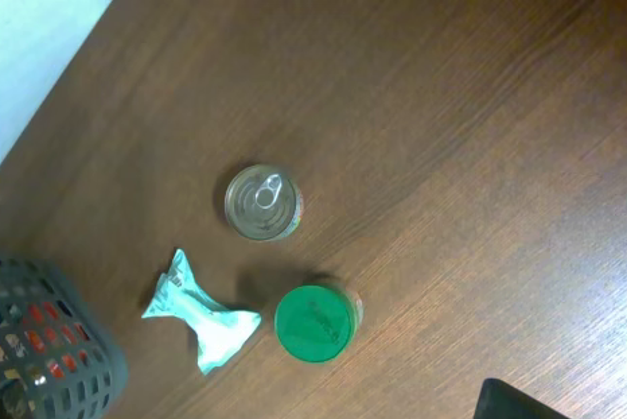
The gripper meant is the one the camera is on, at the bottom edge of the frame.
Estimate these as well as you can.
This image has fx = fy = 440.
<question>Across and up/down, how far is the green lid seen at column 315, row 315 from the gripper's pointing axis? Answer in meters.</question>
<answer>Right: 0.048 m, down: 0.137 m.</answer>
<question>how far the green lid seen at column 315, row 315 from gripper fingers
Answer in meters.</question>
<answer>0.276 m.</answer>
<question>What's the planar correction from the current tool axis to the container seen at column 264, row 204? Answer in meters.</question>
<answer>Right: 0.006 m, down: 0.076 m.</answer>
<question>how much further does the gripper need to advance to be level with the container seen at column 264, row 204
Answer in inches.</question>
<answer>13.3 in.</answer>
